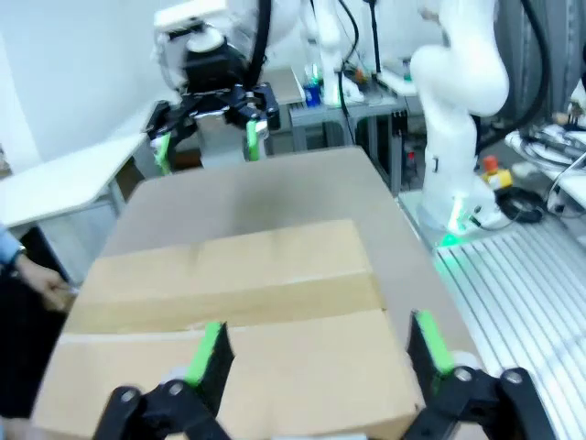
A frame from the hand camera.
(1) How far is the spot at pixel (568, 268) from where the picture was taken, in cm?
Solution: 53.8 cm
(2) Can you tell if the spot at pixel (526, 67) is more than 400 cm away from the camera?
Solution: no
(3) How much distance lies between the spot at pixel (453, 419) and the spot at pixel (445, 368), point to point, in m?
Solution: 0.023 m
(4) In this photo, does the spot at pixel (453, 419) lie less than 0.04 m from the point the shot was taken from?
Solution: no
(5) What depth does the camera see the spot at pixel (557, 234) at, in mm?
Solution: 635 mm
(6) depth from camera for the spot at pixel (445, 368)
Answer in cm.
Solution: 9.5 cm
